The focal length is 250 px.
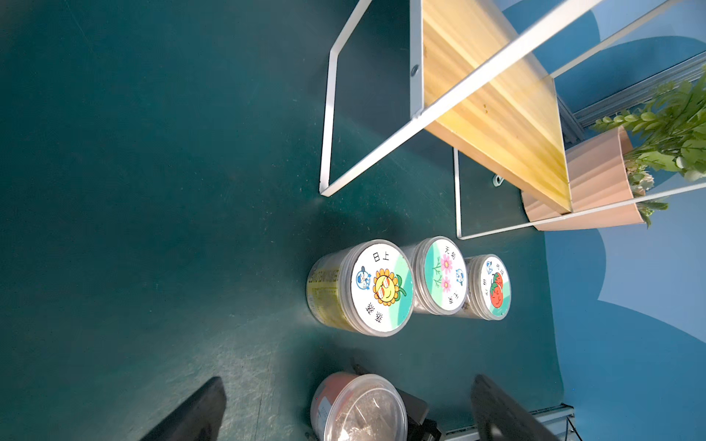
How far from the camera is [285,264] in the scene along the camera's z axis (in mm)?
260

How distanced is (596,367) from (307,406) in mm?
703

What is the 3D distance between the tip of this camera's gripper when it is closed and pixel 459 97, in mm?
155

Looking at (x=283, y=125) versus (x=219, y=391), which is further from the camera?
(x=283, y=125)

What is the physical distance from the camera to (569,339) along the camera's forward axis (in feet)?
1.990

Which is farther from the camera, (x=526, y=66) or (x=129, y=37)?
(x=526, y=66)

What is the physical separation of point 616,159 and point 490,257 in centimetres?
36.5

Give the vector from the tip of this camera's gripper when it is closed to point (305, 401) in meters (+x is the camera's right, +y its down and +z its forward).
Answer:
(-0.045, 0.106, 0.156)

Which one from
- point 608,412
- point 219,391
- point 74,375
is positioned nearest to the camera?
point 219,391

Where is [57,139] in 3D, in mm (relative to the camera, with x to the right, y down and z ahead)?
(-212, -68, 180)

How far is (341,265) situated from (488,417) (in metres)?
0.150

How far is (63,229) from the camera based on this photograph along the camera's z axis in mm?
175

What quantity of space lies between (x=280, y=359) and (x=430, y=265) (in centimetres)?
17.6

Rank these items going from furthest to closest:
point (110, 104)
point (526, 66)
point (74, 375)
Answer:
point (526, 66) > point (110, 104) > point (74, 375)

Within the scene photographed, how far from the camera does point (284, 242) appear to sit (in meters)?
0.262

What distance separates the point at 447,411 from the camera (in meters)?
0.363

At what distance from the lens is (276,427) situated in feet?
0.766

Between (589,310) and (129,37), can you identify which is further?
(589,310)

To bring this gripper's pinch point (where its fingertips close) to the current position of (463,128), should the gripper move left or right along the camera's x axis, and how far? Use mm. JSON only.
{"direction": "right", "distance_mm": 89}

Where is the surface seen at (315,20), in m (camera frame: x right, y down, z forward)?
(-0.045, -0.270, 0.328)

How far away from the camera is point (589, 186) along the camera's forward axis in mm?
485

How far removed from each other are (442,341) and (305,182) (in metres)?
0.298

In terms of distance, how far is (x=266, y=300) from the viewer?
0.244 metres

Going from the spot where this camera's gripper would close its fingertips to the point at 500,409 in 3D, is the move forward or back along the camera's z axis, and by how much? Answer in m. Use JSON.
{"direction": "back", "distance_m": 0.025}

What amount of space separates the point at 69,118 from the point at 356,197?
0.863ft

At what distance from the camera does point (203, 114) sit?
23.6 centimetres

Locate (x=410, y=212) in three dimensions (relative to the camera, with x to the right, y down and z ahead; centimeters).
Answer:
(9.4, -3.4, 37.9)
